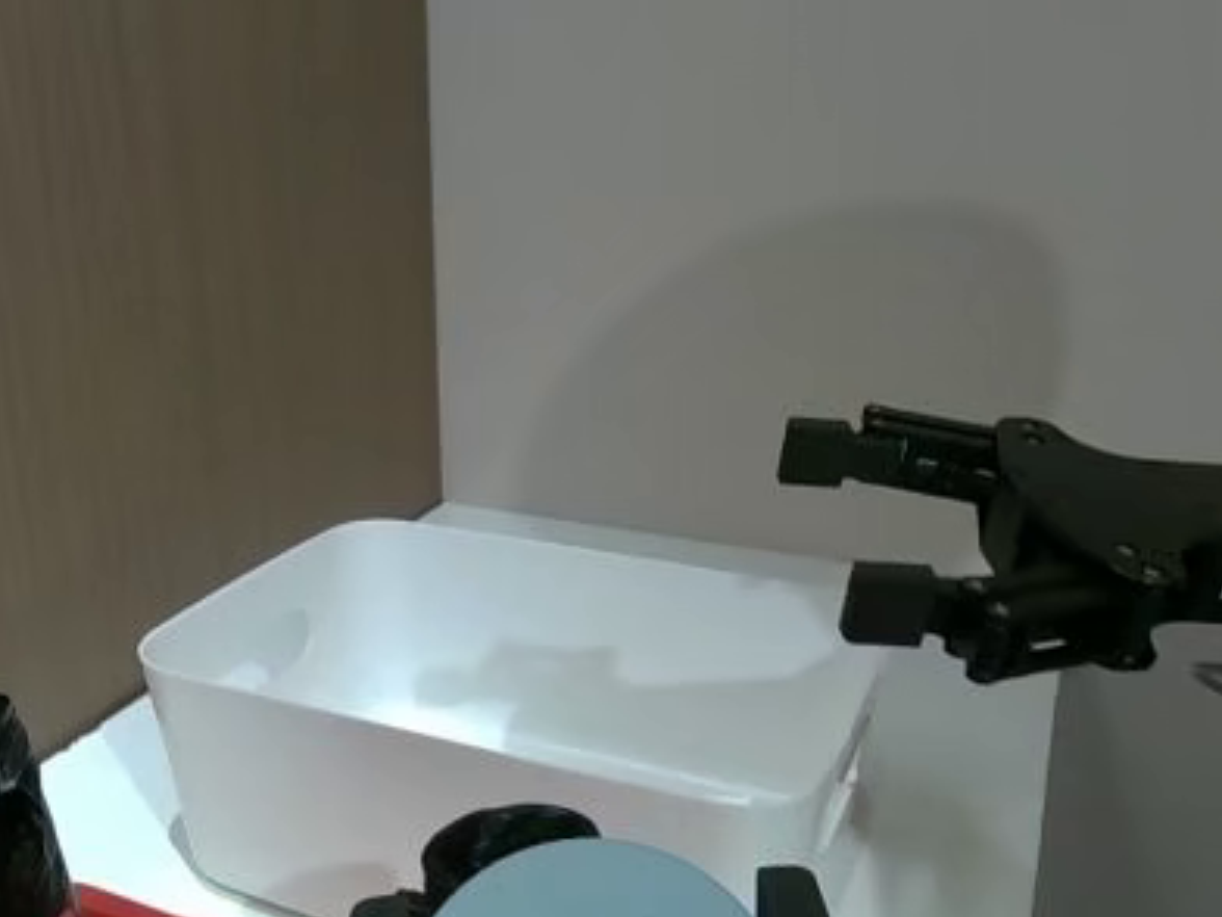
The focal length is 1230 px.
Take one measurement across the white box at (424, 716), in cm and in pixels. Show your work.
Actual size ≈ 32.9 cm
Edge pixels: (168, 733), (871, 689)
Apparent size = √((871 - 168)² + (733 - 689)²) = 704 px
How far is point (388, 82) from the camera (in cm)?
87.0
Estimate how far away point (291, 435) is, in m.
0.828
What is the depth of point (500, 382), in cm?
97.0
